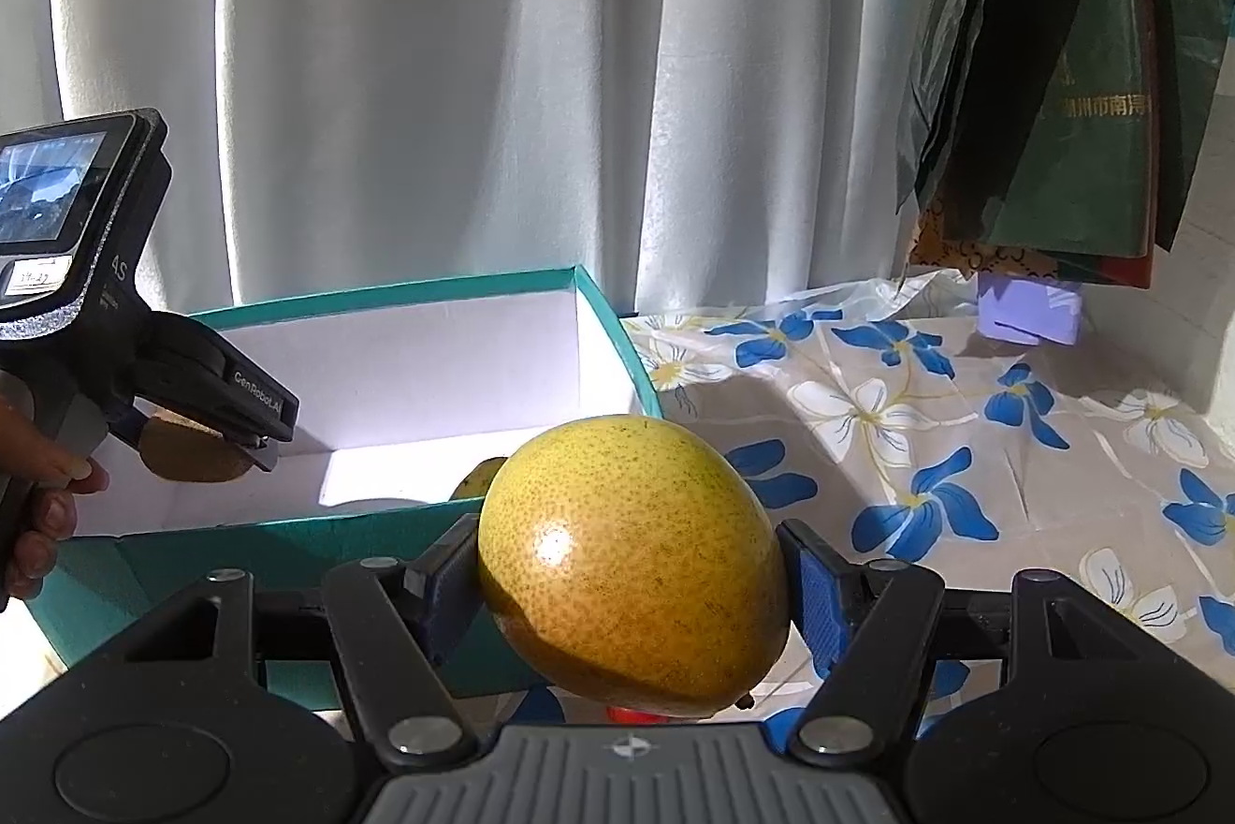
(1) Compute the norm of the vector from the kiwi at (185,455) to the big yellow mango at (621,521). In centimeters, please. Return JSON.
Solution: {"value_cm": 24.6}
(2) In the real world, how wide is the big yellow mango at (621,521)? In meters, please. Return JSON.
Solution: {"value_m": 0.053}
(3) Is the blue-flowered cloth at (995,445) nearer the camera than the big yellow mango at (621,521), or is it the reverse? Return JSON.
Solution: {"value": "big yellow mango"}
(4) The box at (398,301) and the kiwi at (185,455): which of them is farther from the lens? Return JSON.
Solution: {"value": "box"}
